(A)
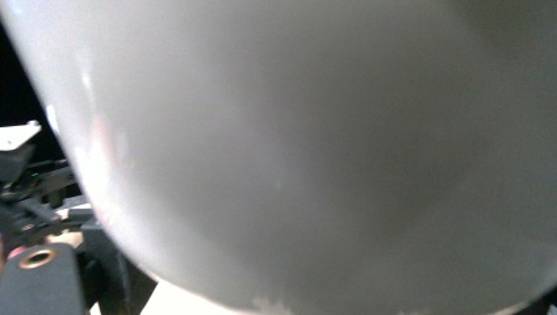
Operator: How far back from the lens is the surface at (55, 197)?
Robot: around 325mm
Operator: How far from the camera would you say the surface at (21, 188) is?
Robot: around 294mm
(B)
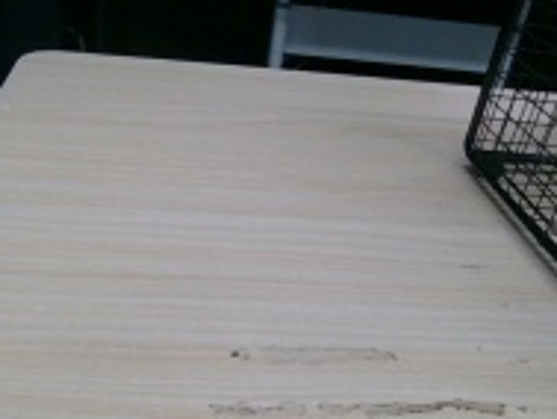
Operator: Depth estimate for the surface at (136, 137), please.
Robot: around 368mm
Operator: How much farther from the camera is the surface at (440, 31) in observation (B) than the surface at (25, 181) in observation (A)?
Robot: 1780mm
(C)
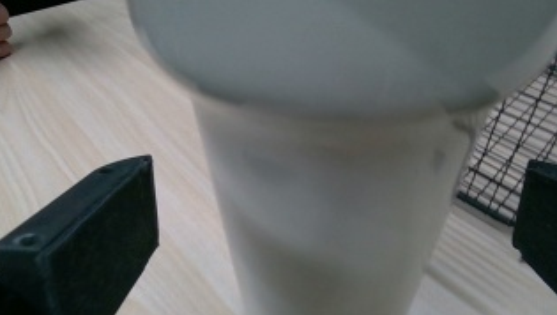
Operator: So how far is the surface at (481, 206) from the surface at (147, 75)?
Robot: around 294mm
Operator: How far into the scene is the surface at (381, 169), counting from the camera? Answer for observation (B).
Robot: around 371mm
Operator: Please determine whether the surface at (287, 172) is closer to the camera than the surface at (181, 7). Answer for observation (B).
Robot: yes
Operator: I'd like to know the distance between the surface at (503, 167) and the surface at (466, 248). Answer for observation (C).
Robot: around 73mm
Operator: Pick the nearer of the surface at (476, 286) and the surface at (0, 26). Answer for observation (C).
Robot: the surface at (476, 286)
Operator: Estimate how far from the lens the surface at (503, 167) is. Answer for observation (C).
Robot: around 241mm
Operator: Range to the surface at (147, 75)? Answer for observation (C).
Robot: around 356mm
